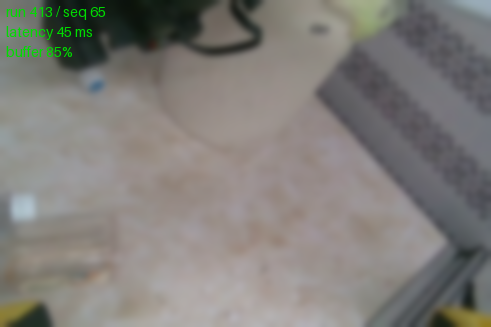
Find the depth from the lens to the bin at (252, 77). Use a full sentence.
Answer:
Seen from the camera, the bin at (252, 77) lies at a depth of 46.8cm.
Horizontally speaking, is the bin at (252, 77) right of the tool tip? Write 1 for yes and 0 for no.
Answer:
1
